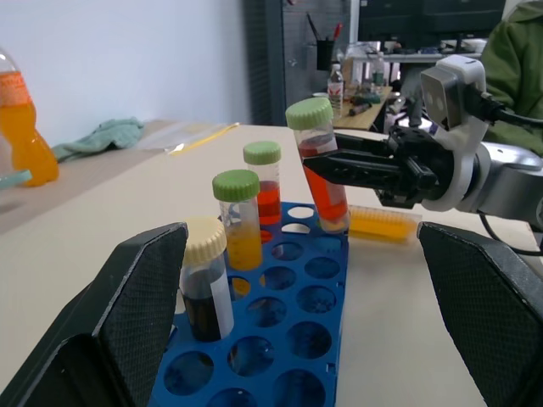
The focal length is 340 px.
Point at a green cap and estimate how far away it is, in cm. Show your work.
Pixel: (310, 114)
Endpoints: (287, 120), (331, 107)
Size in pixels = sqrt((331 - 287)^2 + (120 - 107)^2) = 46 px
Real size: about 3.4 cm
Distance = focal length * real size / size in pixels = 340 * 3.4 / 46 = 25.1 cm
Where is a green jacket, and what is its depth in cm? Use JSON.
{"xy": [513, 51], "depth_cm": 87.1}
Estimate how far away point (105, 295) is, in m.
0.062
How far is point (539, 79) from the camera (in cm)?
85.6
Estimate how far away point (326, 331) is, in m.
0.206
